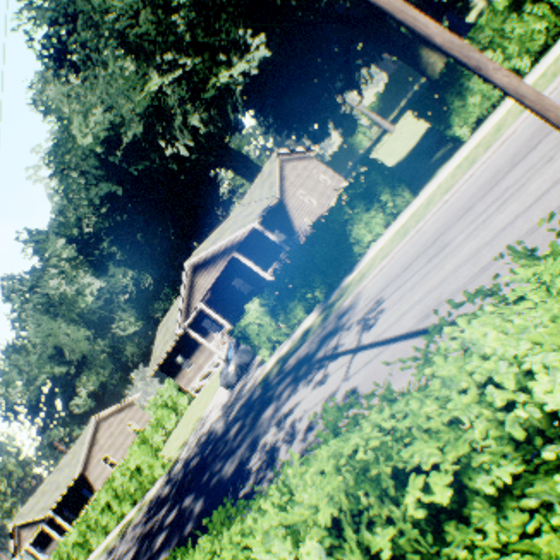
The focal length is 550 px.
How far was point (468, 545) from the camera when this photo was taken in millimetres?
3559

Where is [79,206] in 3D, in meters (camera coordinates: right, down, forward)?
(-22.89, -8.35, 59.43)

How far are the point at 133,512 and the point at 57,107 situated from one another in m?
44.8

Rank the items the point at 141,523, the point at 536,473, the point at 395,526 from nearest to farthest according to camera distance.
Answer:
the point at 536,473 → the point at 395,526 → the point at 141,523

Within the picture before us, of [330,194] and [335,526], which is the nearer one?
[335,526]

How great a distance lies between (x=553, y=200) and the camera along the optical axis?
32.2 feet

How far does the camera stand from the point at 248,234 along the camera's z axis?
36113 millimetres

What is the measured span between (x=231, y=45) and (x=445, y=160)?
9.09 meters

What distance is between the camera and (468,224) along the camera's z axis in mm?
12983

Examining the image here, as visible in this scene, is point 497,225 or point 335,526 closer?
point 335,526

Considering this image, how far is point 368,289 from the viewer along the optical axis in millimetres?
17328

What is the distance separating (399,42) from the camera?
19.4 meters

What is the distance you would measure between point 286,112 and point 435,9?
29543 millimetres

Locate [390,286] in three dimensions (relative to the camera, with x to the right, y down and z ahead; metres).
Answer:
(2.77, 0.14, 15.22)

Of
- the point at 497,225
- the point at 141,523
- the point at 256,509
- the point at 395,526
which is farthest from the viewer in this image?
the point at 141,523

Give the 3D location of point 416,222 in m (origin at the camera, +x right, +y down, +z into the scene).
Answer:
(3.84, -1.71, 17.14)

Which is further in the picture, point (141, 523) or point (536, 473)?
point (141, 523)

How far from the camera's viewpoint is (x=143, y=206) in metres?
58.6

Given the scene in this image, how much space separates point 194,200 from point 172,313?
13.7 meters

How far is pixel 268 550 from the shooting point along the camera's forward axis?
14.4 ft

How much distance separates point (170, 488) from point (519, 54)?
21.7 meters

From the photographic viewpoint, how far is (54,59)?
191 feet

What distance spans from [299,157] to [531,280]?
42.8 metres
